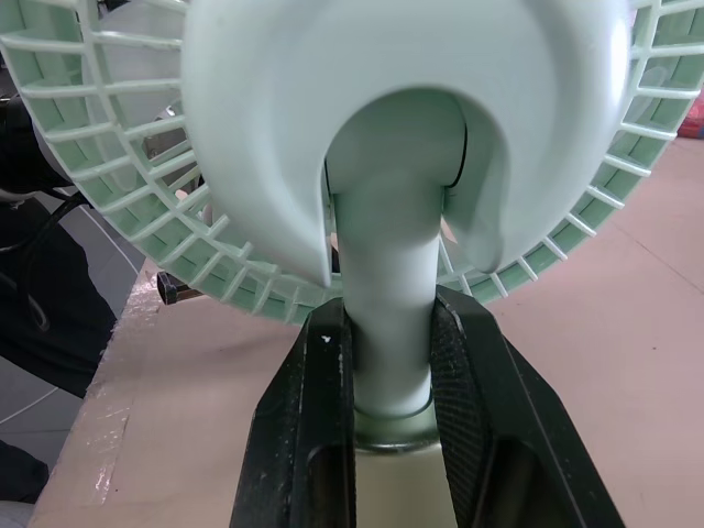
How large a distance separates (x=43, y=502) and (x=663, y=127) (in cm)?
26.5

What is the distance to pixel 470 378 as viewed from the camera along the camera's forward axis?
0.207 ft

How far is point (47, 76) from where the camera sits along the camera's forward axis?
0.241ft

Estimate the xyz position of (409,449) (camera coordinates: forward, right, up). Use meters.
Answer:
(0.095, 0.012, -0.040)

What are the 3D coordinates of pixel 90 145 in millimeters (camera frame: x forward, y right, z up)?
(80, -49, 23)

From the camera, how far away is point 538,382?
6.4 cm

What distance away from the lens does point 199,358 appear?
259 mm

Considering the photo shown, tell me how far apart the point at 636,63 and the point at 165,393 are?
0.817ft

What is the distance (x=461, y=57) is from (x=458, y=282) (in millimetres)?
65

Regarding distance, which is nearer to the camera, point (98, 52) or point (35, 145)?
point (98, 52)

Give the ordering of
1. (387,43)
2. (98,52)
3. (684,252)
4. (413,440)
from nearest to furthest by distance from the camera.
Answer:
(387,43) → (98,52) → (413,440) → (684,252)

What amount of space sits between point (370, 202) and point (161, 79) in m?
0.05

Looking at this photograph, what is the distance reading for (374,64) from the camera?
0.05 metres

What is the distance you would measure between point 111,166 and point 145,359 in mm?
213

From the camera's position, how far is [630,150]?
91 millimetres

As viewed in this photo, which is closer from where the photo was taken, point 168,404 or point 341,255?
point 341,255

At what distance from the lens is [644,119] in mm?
88

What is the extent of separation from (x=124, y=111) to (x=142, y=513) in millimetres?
179

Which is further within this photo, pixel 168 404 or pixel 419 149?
pixel 168 404

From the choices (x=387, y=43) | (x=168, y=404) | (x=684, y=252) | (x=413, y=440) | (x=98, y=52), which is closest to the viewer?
(x=387, y=43)

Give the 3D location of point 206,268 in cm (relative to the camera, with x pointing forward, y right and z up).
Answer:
(9.0, -3.1, 0.0)

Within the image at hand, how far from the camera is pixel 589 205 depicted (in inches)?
3.72

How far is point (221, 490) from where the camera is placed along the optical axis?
0.631ft
